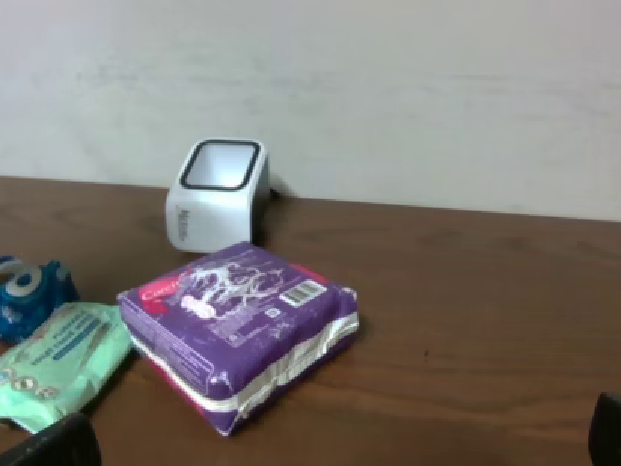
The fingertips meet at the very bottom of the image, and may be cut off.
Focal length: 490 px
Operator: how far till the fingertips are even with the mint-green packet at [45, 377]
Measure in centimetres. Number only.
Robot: 17.8
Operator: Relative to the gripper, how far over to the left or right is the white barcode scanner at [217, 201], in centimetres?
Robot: left by 11.2
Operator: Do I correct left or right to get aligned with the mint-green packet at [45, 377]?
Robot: left
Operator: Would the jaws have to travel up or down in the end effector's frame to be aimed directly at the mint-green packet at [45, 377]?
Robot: down
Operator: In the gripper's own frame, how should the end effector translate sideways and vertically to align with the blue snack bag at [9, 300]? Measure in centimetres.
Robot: left by 22.9; down by 9.1
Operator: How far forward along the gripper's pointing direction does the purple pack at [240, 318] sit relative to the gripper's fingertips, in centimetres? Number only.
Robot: 19.7
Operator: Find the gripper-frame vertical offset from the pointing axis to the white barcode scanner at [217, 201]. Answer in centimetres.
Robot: down by 6.4
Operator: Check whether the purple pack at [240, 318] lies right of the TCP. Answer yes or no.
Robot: no
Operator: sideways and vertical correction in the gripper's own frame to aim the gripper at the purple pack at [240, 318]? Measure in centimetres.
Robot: left by 5.9; down by 8.6
